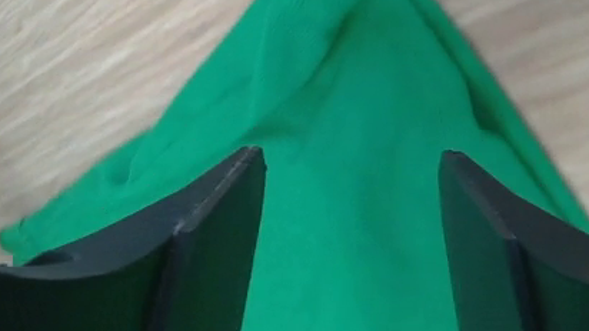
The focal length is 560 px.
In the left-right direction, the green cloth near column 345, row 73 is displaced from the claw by 3 millimetres left.
